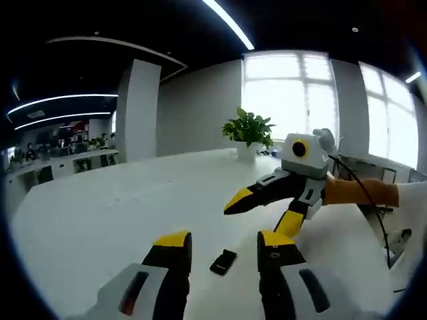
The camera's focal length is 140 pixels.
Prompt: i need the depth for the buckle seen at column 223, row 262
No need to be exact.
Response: 15 cm

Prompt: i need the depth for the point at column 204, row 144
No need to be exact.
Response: 279 cm

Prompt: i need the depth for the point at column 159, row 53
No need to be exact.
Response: 184 cm

